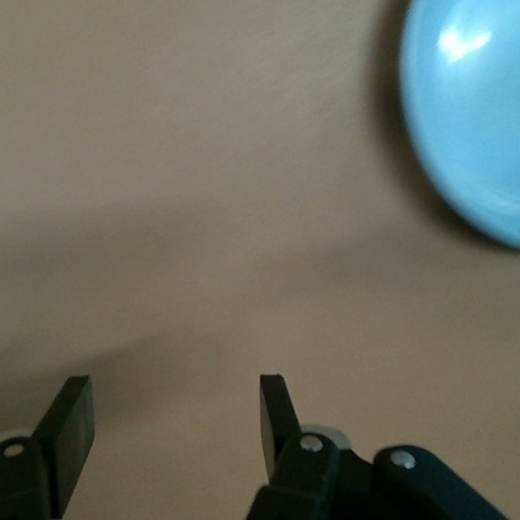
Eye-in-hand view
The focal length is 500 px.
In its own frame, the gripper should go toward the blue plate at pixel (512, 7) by 18 centimetres right and 16 centimetres up.
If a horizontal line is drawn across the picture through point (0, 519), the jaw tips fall above it.
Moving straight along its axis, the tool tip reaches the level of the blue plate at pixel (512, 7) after 12 centimetres.
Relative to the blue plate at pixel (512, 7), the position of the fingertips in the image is lower.
